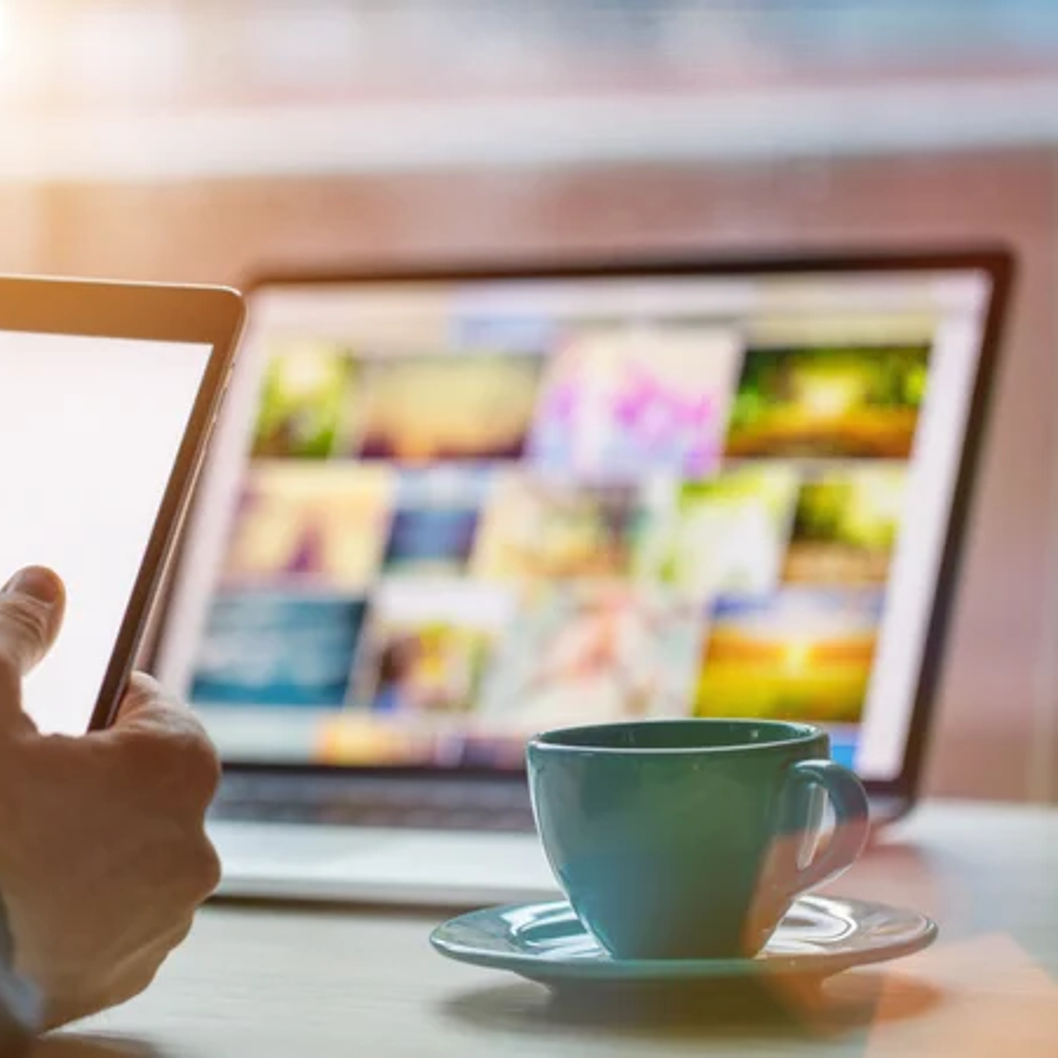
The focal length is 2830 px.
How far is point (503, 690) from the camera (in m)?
1.14
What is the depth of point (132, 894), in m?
0.78
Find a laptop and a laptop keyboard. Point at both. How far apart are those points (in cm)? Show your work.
Laptop: at (564, 538), depth ≈ 115.9 cm
Laptop keyboard: at (376, 803), depth ≈ 113.1 cm
Difference in the image plane ≈ 13.1 cm
Depth difference = 115.9 - 113.1 = 2.8 cm
Straight-line distance = sqrt(difference in the image plane^2 + depth difference^2) = sqrt(13.1^2 + 2.8^2) = 13.4 cm
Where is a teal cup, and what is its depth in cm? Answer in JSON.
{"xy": [690, 829], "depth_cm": 79.7}
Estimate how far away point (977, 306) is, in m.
1.14
